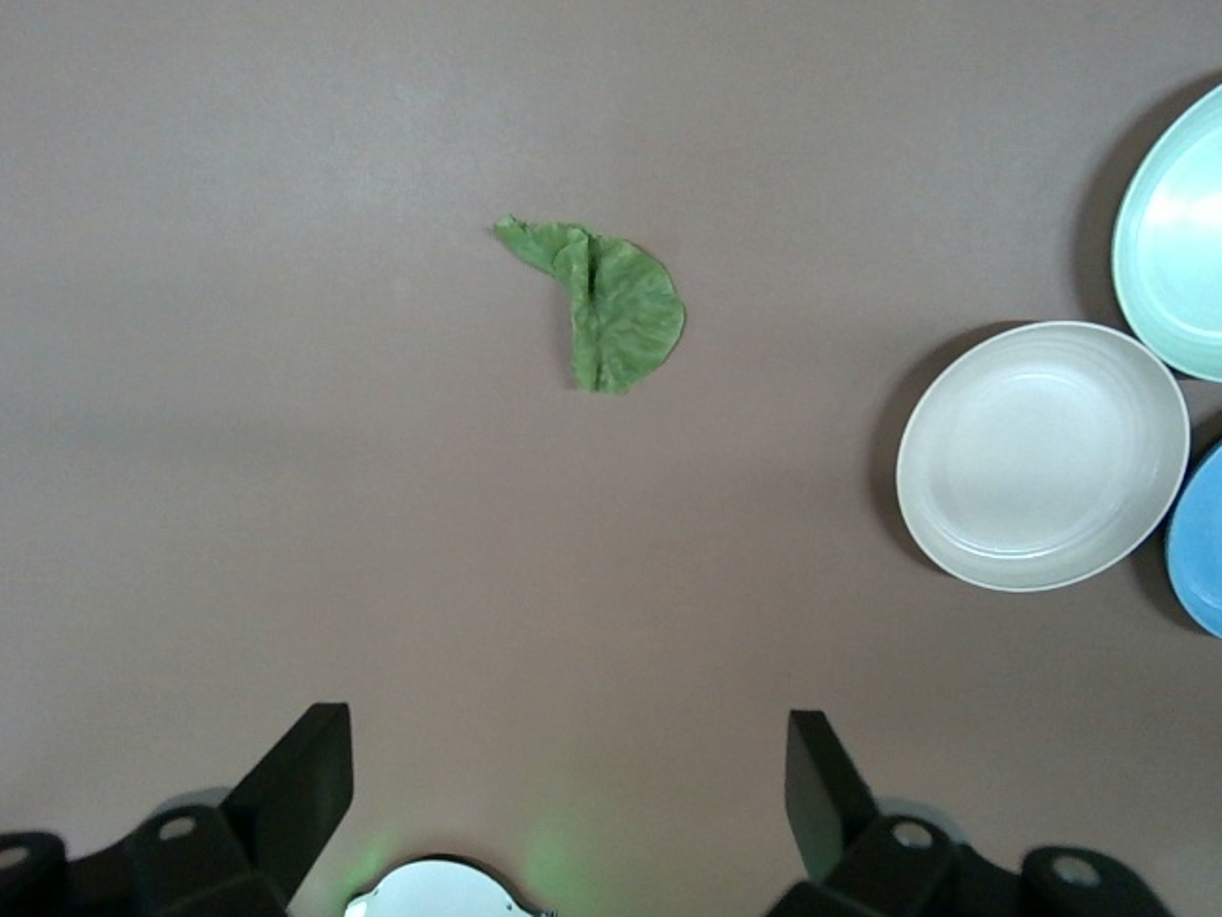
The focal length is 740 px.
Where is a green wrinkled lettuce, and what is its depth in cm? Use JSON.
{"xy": [625, 300], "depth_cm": 51.6}
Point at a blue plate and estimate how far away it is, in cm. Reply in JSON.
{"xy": [1194, 543], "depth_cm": 53.4}
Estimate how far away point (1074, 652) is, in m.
0.59
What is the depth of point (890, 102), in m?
0.48
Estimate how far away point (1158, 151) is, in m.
0.46
